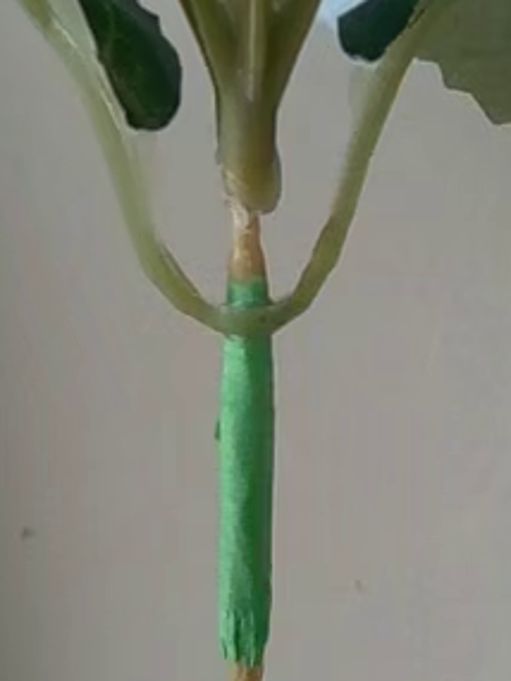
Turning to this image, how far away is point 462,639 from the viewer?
9.57 inches

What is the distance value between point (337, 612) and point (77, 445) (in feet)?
0.254

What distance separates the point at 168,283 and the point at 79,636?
93 millimetres

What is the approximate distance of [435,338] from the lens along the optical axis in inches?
8.45

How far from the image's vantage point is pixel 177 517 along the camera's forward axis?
0.225 meters

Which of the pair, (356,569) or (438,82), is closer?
(438,82)

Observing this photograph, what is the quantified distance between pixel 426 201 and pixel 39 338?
9.0 centimetres

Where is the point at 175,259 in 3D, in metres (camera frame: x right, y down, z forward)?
(-0.017, -0.018, 0.200)

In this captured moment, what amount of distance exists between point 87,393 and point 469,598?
0.108 m

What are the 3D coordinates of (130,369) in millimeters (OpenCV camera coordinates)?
(-28, 6, 211)

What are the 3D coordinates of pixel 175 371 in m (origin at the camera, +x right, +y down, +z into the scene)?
(-0.018, 0.007, 0.212)

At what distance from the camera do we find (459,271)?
210 millimetres

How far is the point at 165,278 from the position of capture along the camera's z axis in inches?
7.92

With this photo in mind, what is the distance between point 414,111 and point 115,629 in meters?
0.142

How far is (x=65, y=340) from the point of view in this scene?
20.8 cm

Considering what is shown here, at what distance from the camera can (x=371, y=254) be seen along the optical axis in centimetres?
20.7

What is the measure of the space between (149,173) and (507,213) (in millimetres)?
79

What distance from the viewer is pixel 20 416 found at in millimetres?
213

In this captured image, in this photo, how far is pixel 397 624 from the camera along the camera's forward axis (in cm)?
24.0
